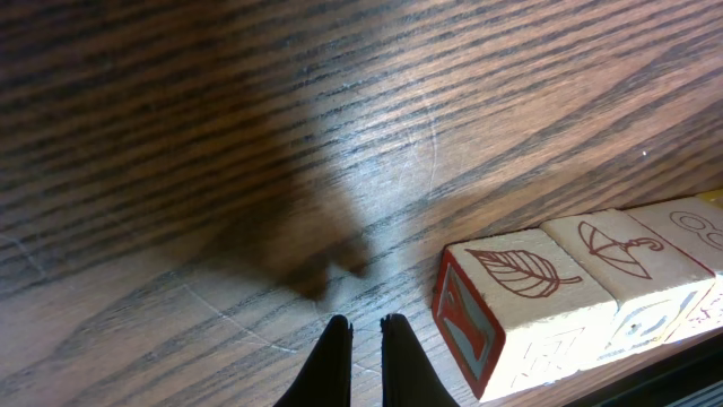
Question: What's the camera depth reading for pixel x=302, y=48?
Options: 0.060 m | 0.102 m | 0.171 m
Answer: 0.060 m

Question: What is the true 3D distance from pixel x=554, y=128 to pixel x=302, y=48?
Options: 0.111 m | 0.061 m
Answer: 0.061 m

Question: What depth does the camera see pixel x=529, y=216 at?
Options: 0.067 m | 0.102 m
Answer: 0.102 m

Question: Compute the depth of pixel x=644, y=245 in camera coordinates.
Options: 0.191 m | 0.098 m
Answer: 0.098 m

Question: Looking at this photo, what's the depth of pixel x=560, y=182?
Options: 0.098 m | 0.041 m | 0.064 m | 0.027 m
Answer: 0.098 m

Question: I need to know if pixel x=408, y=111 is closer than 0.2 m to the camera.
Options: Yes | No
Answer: Yes

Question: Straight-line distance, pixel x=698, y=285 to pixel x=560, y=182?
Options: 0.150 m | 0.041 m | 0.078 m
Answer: 0.041 m

